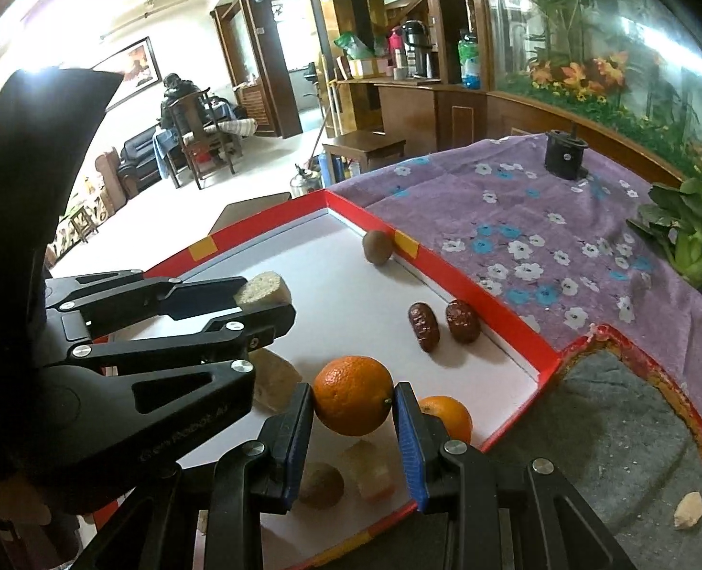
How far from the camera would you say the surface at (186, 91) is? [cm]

202.5cm.

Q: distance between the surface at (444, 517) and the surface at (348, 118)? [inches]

85.6in.

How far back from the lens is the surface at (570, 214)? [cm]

26.0cm.

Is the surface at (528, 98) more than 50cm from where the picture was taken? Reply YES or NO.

YES.

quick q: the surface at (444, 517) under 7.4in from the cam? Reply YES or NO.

YES.

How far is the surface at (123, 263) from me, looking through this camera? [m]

1.882m.

